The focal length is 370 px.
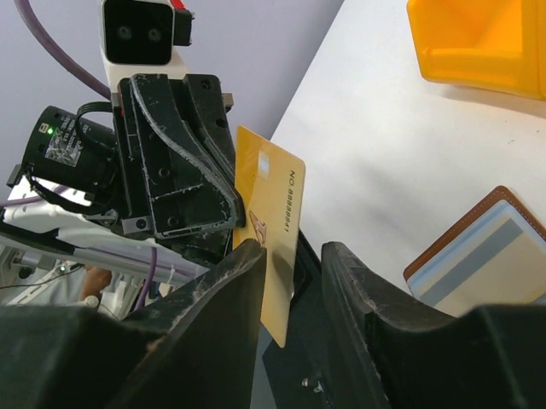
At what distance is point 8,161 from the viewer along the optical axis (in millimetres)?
619

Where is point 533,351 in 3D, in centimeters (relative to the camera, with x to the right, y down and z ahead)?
(2.2, 1.2, 2.9)

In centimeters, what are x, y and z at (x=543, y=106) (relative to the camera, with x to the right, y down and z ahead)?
(18.8, -6.8, 24.0)

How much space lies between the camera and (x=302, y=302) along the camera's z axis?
0.405 meters

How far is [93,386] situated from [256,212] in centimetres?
12.8

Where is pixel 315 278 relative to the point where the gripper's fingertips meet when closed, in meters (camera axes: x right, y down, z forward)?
(0.039, 0.063, 0.253)

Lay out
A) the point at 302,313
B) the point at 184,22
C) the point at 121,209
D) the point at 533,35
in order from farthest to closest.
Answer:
the point at 302,313, the point at 121,209, the point at 184,22, the point at 533,35

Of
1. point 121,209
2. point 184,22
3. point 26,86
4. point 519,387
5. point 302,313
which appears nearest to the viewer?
point 519,387

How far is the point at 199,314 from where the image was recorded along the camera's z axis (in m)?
0.073

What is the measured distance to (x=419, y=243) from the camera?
297mm

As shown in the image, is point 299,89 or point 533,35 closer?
point 533,35

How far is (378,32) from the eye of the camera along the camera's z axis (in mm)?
472

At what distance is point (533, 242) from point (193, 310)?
21.8 cm

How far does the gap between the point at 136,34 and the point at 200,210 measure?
0.127 meters

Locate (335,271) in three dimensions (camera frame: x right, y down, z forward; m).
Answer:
(0.018, 0.019, 0.104)

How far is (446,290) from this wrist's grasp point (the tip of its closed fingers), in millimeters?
158

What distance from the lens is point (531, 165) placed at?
233 millimetres

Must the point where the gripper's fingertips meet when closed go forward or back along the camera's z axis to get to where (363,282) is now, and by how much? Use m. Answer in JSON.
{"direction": "back", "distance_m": 0.055}

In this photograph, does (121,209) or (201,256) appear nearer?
(121,209)

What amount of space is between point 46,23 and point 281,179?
0.623 m

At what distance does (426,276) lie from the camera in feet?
0.882

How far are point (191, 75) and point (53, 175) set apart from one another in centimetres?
13.3

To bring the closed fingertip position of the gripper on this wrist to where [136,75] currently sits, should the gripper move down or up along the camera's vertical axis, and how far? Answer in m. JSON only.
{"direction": "up", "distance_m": 0.096}

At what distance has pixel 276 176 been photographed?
0.141 meters

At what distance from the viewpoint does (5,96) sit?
0.586 m

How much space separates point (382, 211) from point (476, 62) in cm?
15.0
